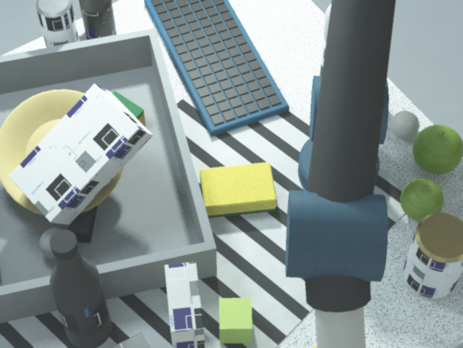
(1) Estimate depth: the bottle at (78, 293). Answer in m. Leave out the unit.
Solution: 1.09
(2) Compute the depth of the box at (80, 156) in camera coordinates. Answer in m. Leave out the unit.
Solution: 1.22
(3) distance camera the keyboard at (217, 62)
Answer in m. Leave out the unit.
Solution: 1.46
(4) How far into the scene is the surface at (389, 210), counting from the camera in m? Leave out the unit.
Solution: 1.33
